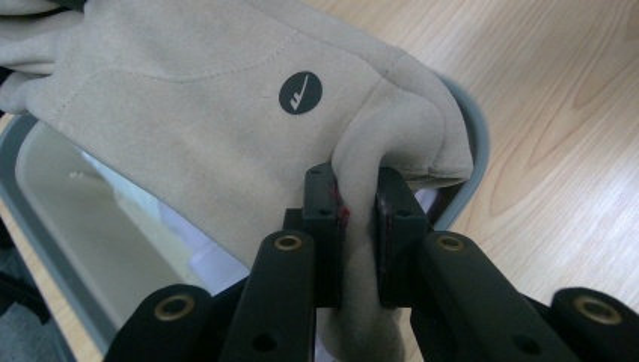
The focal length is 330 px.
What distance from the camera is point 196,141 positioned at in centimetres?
14.4

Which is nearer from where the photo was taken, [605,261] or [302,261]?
[302,261]

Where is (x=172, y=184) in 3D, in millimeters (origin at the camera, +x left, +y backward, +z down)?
(61, -135, 1)

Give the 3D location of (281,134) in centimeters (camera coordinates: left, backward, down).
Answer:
(1.6, -13.7, -1.9)

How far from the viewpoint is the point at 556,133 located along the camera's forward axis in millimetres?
206

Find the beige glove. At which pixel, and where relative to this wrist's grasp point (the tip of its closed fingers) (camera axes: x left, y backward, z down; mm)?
[211,113], offset (58, -34, -38)

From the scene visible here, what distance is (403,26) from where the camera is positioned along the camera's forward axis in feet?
0.865

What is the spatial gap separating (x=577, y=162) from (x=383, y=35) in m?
0.165

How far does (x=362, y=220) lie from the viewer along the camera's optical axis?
0.089 m

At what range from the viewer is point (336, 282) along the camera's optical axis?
79mm

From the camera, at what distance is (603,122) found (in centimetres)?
20.0

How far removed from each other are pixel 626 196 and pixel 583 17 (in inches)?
5.04

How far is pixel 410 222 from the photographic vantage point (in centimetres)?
7.4

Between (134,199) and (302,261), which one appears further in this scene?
(134,199)

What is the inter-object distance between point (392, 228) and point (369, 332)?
0.089 feet

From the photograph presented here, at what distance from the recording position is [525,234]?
19.3cm

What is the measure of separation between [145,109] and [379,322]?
14.0 cm

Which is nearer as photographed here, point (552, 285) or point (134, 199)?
point (552, 285)
